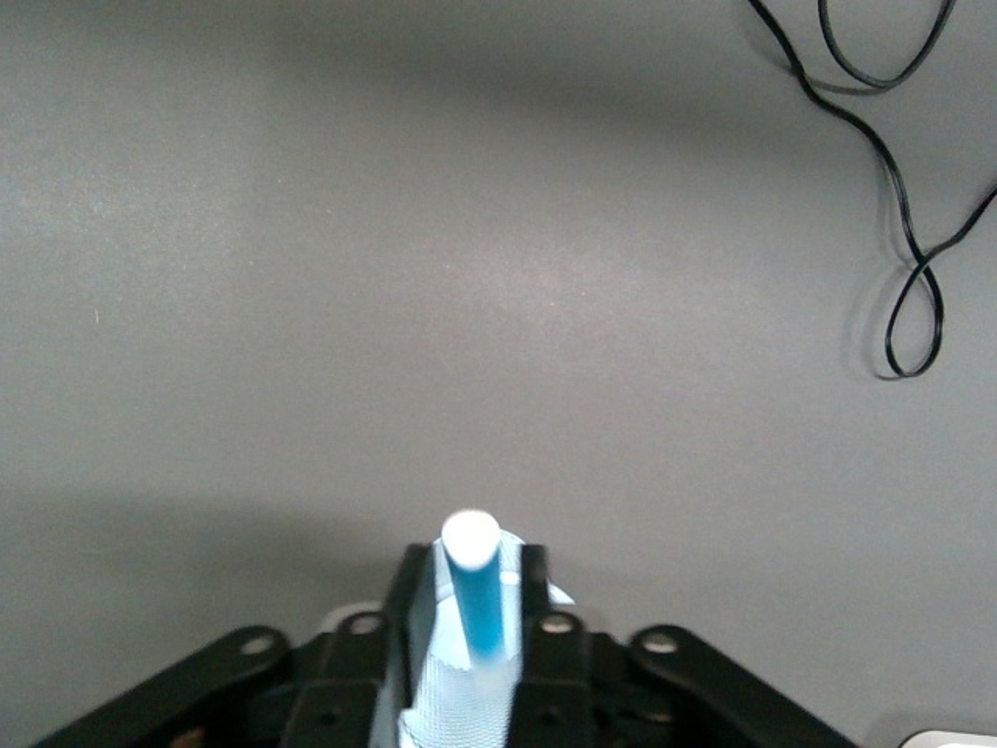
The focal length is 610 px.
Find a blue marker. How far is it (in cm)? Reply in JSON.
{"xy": [472, 536], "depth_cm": 13.1}
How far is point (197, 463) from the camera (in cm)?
31.9
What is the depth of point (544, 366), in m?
0.34
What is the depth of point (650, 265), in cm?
35.4
